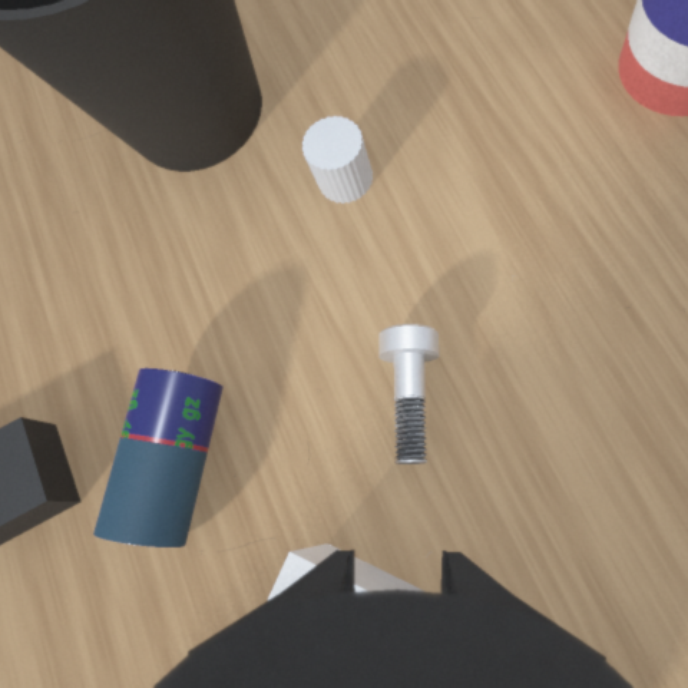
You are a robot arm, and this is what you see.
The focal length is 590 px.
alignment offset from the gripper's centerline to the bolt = right by 0.3 centimeters, up by 2.4 centimeters
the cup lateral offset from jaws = left by 7.4 centimeters
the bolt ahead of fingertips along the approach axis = 6.1 centimeters
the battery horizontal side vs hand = left
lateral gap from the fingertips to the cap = left by 2.0 centimeters
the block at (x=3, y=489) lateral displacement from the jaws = left by 12.2 centimeters
